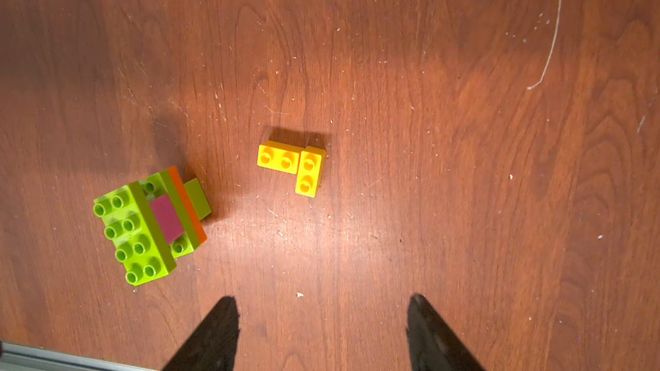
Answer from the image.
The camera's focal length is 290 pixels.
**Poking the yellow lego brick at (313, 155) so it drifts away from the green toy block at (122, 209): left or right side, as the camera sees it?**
Left

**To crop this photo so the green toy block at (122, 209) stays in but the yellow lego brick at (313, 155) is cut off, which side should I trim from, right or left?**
Right

